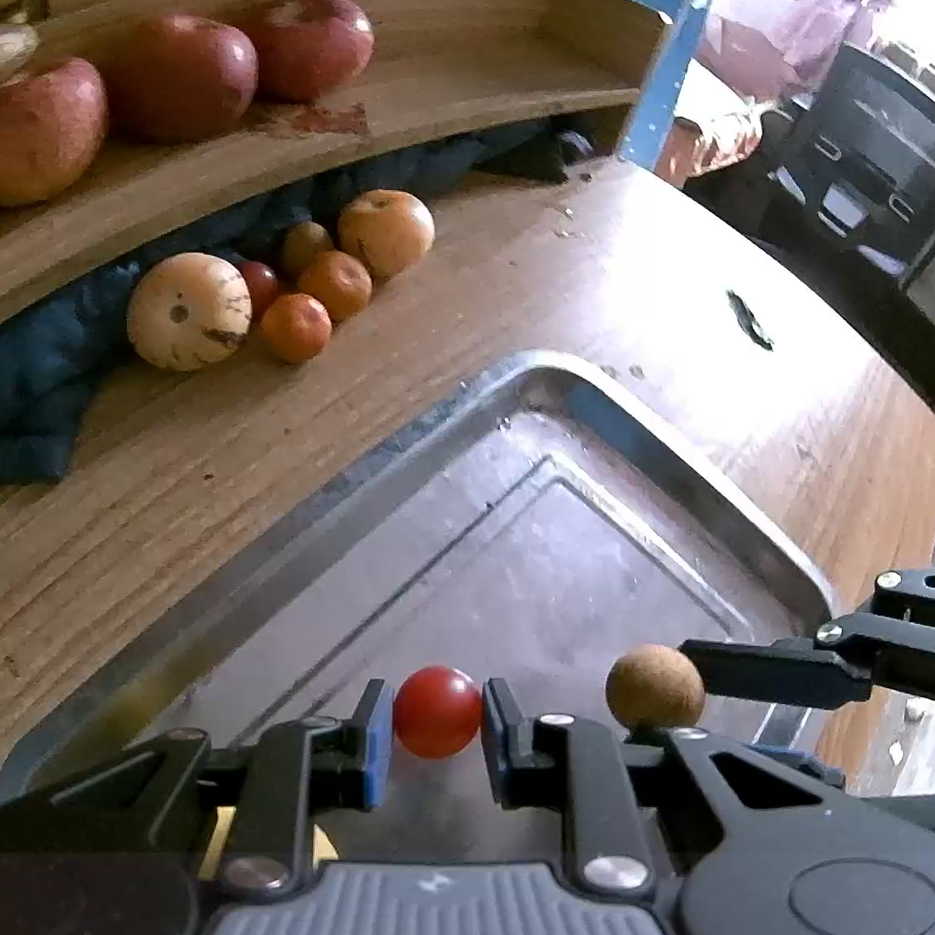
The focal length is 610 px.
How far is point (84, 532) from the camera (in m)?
0.20
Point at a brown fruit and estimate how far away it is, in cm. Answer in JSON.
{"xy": [654, 689], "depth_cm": 14.9}
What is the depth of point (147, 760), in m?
0.09
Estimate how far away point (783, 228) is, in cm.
139.9
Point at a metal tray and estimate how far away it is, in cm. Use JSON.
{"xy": [597, 388], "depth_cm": 25.8}
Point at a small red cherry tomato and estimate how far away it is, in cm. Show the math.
Position in the image: (437, 711)
Edges: (437, 665), (437, 759)
Span in the image = 759 - 665 = 94 px
Real span ≈ 2.5 cm
Depth = focal length * real span / span in the image = 610 * 2.5 / 94 = 16.2 cm
